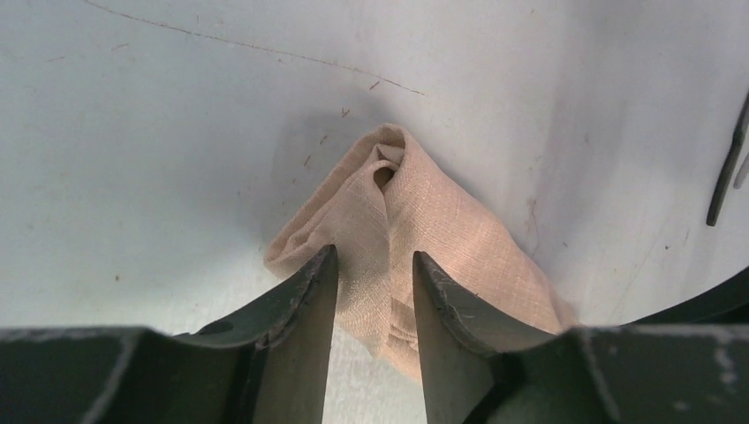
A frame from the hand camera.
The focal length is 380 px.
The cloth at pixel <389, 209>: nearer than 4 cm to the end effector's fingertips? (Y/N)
Y
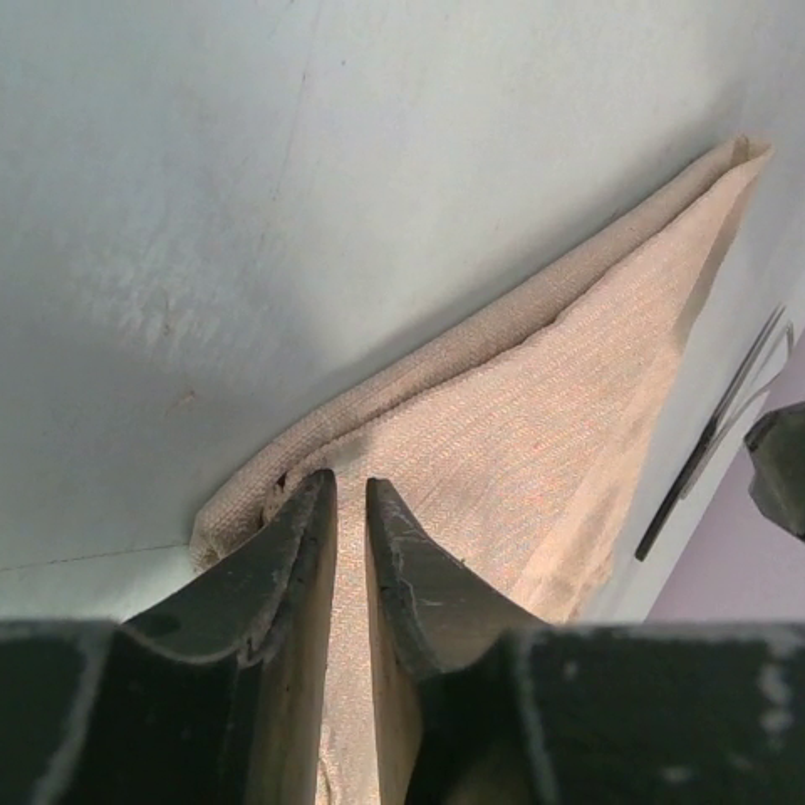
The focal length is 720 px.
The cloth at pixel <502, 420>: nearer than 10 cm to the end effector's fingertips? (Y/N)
Y
